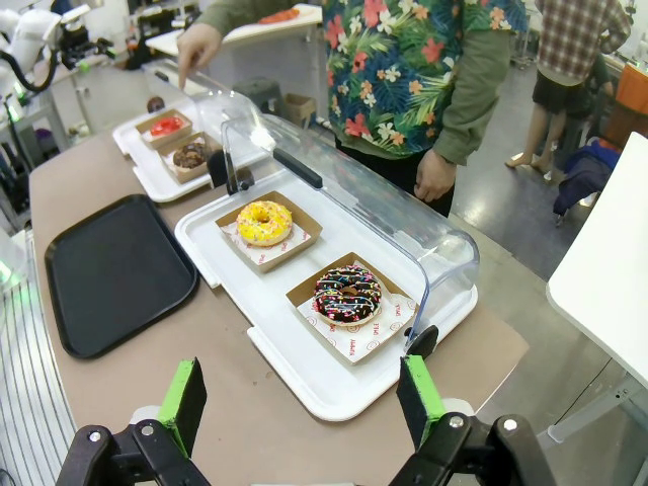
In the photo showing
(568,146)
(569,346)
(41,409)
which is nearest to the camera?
(41,409)

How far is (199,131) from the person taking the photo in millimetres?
903

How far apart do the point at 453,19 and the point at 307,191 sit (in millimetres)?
437

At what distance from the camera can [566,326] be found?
1.411 m

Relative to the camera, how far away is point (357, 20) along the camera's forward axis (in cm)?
64.4

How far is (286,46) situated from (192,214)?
305.2cm

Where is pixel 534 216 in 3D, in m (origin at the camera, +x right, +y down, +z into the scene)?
(1.260, -0.207, 1.954)

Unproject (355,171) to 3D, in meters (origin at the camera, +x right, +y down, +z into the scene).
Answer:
(0.040, -0.101, 0.460)

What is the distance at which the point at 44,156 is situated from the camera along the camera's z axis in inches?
73.23

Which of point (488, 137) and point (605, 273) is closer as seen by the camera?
point (605, 273)

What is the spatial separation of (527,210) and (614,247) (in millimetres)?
1553

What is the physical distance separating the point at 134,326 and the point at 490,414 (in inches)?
48.69

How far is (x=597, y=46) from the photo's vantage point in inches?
52.31

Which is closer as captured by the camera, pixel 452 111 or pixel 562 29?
pixel 452 111

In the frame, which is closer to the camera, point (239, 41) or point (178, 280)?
point (178, 280)

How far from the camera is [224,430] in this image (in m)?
0.406

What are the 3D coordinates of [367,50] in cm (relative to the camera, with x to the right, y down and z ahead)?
(8.7, -41.0, 67.1)

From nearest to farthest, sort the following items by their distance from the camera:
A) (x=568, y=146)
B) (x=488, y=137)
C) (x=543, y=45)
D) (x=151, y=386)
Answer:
(x=151, y=386) → (x=543, y=45) → (x=568, y=146) → (x=488, y=137)

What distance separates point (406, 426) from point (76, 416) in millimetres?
455

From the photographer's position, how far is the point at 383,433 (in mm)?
401

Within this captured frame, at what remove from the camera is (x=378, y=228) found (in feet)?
1.236

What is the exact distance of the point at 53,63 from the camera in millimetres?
689

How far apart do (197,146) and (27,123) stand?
1304mm
